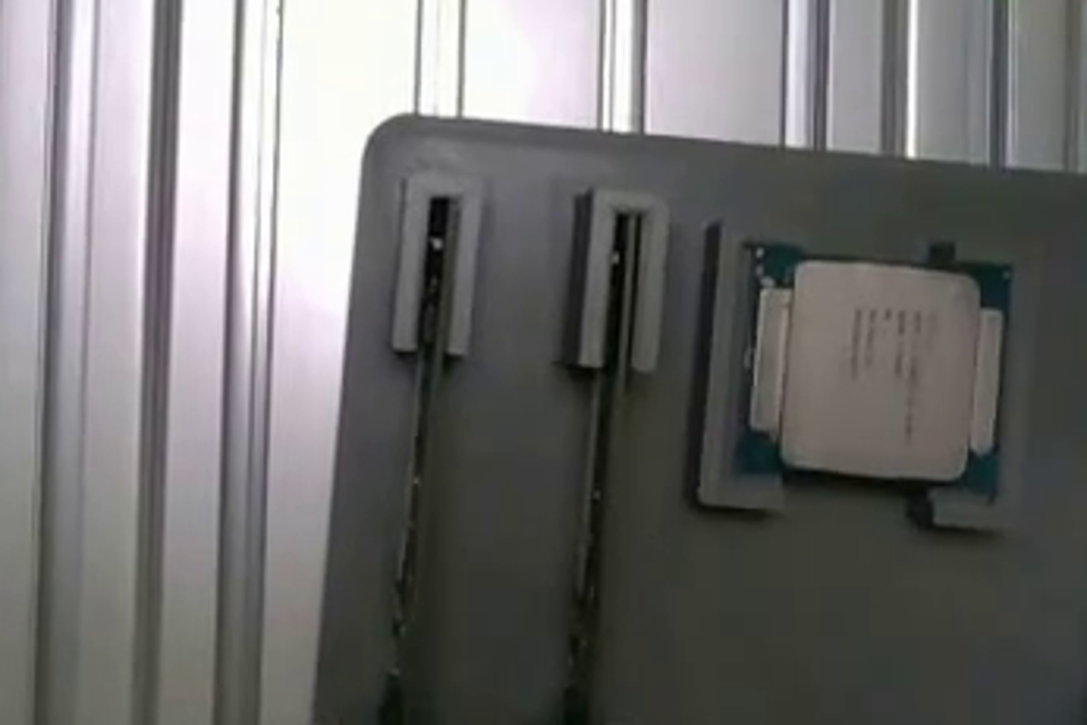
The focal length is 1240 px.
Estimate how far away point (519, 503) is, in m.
0.258
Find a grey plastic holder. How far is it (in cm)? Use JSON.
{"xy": [846, 676], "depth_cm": 25.6}
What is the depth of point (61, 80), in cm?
27.1
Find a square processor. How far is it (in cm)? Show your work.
Position in the image: (874, 356)
Opposite edges: (751, 355), (1002, 380)
Span in the image = √((1002 − 751)² + (380 − 355)²) = 252 px
Physical span ≈ 5.0 cm
Depth = focal length × physical span / span in the image = 1240 × 5.0 / 252 = 24.6 cm
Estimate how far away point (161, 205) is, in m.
0.269
